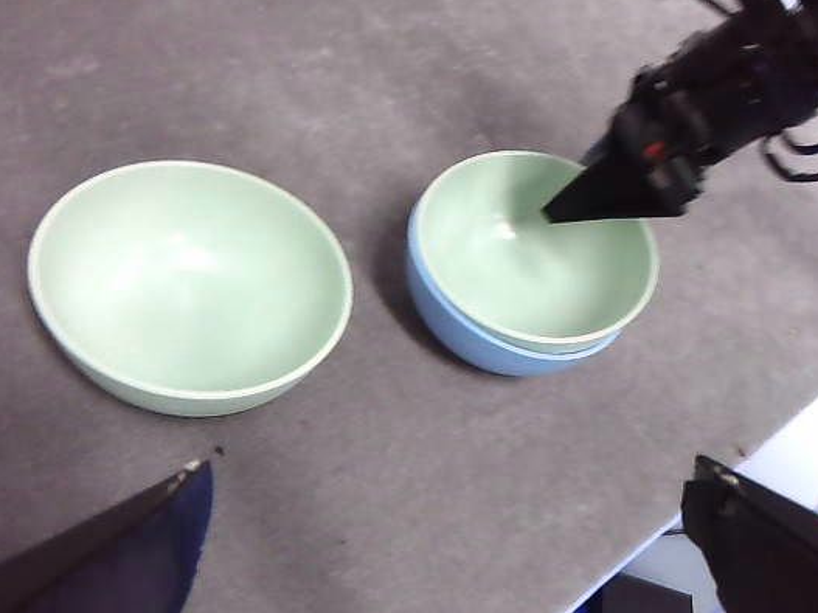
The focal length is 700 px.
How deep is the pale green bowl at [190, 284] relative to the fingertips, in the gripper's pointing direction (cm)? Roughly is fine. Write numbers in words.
Twenty-five centimetres.

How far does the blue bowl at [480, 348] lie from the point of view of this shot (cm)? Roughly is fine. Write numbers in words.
Thirty-eight centimetres.

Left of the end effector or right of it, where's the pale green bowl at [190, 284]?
Left.

